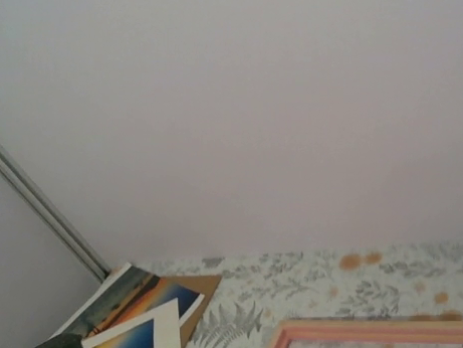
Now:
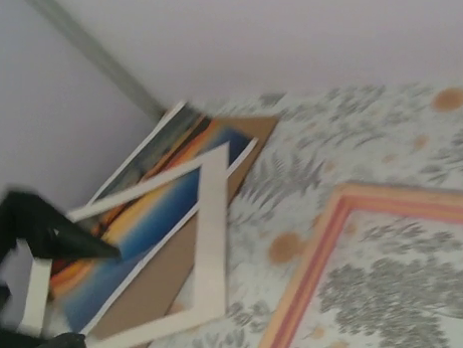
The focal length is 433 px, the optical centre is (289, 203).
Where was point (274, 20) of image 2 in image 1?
[223, 205]
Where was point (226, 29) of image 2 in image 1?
[182, 209]
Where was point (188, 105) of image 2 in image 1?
[134, 266]
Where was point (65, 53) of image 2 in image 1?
[28, 222]
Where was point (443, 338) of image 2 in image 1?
out of view
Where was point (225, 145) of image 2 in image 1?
[175, 299]
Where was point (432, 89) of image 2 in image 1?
[337, 254]
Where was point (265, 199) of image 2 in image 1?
[216, 342]
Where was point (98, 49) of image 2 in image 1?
[58, 219]
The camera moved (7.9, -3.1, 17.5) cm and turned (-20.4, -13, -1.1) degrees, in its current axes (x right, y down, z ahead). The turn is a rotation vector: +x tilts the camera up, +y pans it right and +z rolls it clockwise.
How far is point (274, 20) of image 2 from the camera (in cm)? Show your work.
In image 1: (223, 205)
Lens distortion: small
With the camera's turn undone = (223, 205) rotated by (20.4, 13, 1.1) degrees = (323, 44)
Parallax in x = 323 - 274 = 49 px
Pixels from centre = 323 - 289 = 34 px
Depth = (focal length · move right - pixels from centre · move ahead) / parallax = (433 · 7.9 - 34 · 17.5) / 49 = (3420.7 - 595) / 49 = 2825.7 / 49 = 57.7 cm
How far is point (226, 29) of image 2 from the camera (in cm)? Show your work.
In image 1: (182, 209)
Lens distortion: small
With the camera's turn undone = (182, 209) rotated by (20.4, 13, 1.1) degrees = (281, 49)
Parallax in x = 281 - 226 = 55 px
Pixels from centre = 281 - 289 = -8 px
Depth = (focal length · move right - pixels from centre · move ahead) / parallax = (433 · 7.9 - (-8) · 17.5) / 55 = (3420.7 - (-140)) / 55 = 3560.7 / 55 = 64.7 cm
